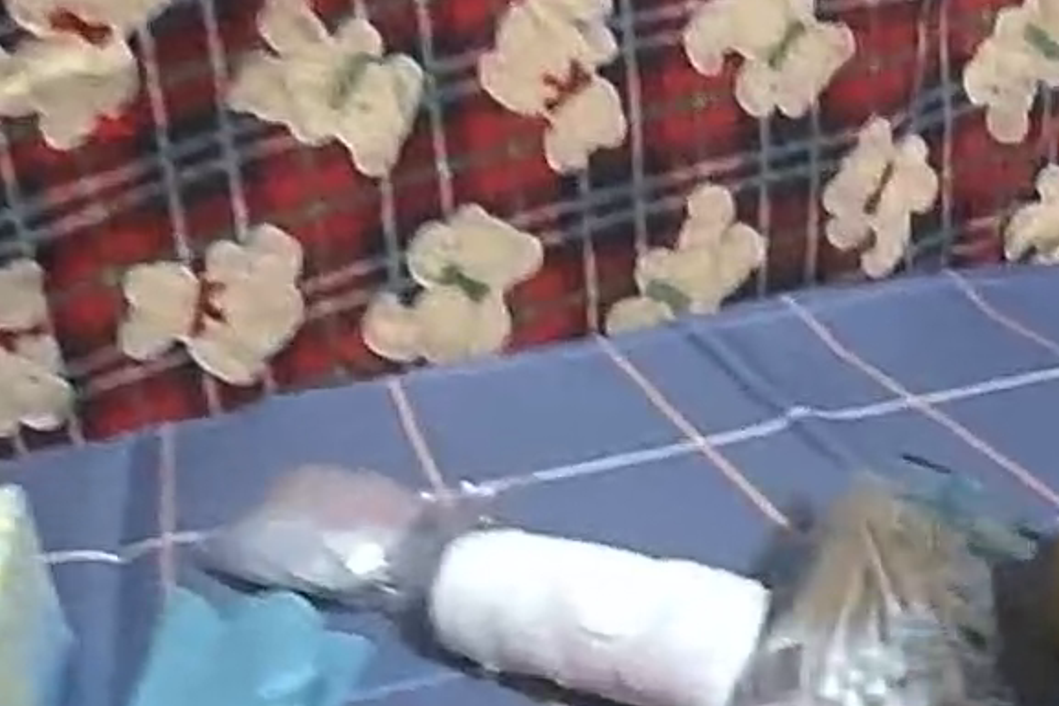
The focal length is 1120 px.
Query: If a hand at the photo's centre reaches for the blue cloth at pixel [245, 681], does it go right or left?
Result: left
Query: A hand reaching in from which edge of the photo is more likely to knock the blue cloth at pixel [245, 681], right or left?
Result: left
